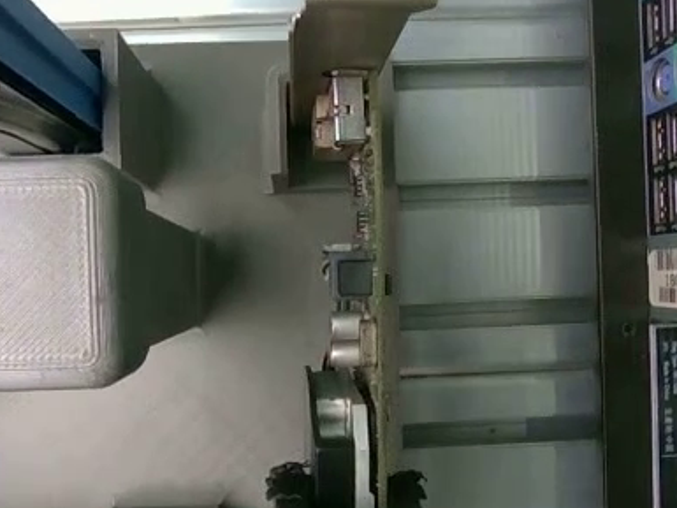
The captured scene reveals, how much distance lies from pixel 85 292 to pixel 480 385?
0.173 meters

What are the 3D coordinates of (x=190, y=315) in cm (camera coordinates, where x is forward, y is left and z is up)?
(19.1, 4.1, -1.7)

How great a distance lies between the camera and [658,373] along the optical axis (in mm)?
218

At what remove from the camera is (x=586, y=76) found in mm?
234

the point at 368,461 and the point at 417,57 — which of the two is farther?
the point at 417,57

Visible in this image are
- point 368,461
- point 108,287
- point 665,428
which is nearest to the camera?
point 108,287

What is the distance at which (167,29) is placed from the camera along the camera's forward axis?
23.1cm

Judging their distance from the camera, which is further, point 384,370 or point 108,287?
point 384,370

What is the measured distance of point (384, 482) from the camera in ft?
0.459

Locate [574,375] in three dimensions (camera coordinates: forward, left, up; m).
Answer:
(0.232, -0.079, -0.041)

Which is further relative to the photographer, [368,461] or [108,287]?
[368,461]

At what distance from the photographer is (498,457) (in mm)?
231

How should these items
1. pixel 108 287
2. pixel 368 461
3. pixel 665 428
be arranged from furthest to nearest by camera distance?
pixel 665 428 → pixel 368 461 → pixel 108 287

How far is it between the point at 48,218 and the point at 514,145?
181 millimetres

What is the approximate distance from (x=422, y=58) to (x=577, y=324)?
0.102 meters

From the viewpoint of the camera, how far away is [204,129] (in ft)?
0.738

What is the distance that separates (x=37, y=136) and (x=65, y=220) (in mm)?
97

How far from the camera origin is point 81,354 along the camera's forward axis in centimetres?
8.2

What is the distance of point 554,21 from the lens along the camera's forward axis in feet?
0.771

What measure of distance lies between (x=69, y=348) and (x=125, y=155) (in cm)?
11.6

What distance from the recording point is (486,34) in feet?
0.770

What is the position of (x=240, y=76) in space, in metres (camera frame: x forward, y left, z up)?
(0.226, 0.032, 0.057)

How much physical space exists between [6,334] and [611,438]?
0.192 metres
